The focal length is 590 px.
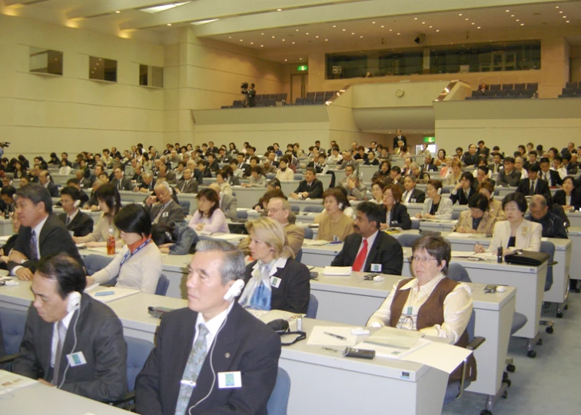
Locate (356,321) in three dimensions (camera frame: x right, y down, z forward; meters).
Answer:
(0.48, 0.83, 4.28)

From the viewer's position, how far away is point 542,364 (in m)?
4.68

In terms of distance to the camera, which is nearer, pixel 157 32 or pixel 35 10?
pixel 35 10

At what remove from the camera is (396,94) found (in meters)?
23.5

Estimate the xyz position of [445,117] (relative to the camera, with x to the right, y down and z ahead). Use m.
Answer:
(5.42, -3.13, 20.69)

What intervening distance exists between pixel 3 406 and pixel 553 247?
5.02 meters

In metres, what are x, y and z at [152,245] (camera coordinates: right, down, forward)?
(-0.96, 0.27, 4.13)

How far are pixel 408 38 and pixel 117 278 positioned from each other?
23.8 meters

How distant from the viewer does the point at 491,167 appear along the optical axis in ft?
51.0

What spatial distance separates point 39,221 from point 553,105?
18460 mm

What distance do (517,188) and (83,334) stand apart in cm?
898

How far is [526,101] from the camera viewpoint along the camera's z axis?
19.5m

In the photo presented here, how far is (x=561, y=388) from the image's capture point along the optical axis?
165 inches

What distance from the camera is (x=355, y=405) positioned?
274 cm

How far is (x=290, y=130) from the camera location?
920 inches

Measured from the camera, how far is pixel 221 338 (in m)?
2.26

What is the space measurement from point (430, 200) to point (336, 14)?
14545mm

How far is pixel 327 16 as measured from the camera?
21.5 metres

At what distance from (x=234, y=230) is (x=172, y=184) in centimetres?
819

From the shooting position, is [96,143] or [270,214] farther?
[96,143]

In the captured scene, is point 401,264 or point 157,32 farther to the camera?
point 157,32

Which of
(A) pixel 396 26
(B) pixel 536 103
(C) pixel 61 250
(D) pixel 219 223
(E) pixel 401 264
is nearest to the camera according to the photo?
(C) pixel 61 250

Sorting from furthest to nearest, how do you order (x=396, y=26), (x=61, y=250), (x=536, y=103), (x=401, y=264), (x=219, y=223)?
(x=396, y=26), (x=536, y=103), (x=219, y=223), (x=401, y=264), (x=61, y=250)
